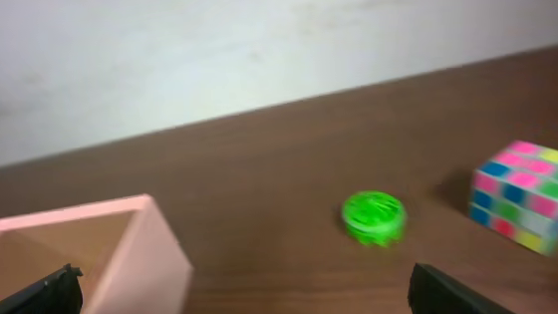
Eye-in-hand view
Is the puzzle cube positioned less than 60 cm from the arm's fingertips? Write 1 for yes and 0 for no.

1

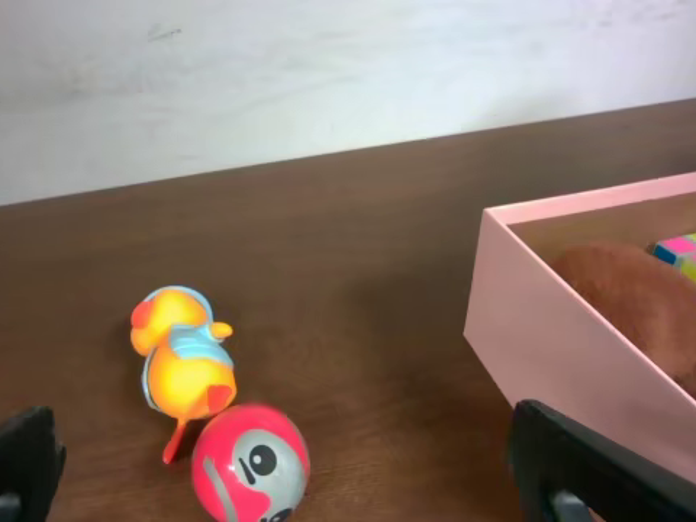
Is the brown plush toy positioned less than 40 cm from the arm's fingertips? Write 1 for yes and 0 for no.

1

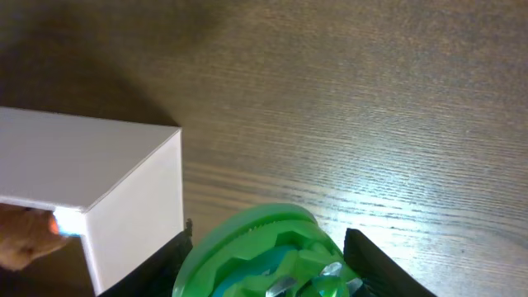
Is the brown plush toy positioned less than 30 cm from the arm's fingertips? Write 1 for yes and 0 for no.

1

